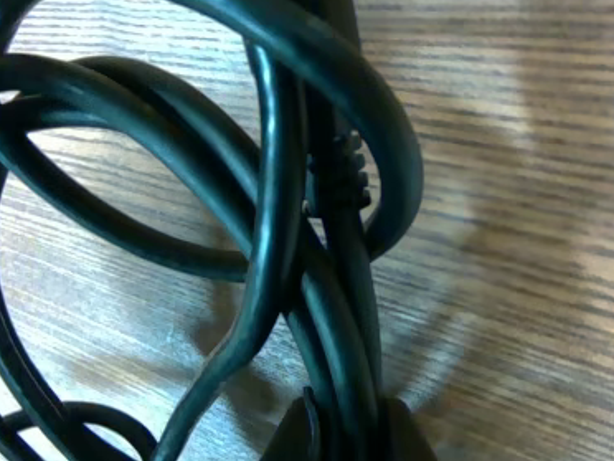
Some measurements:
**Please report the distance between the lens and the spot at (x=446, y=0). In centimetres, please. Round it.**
roughly 10 cm

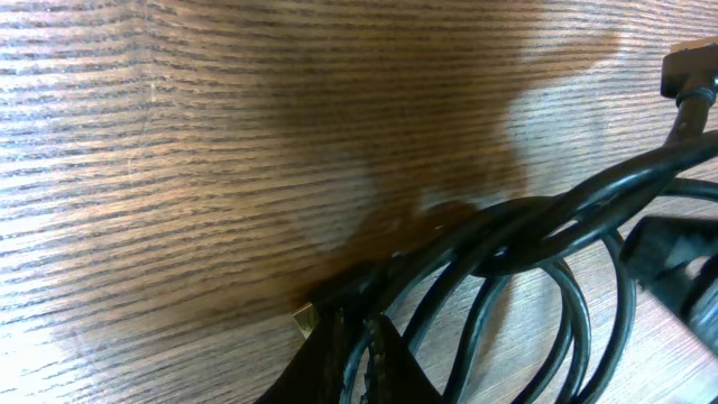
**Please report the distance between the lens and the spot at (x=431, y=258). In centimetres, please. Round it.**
roughly 10 cm

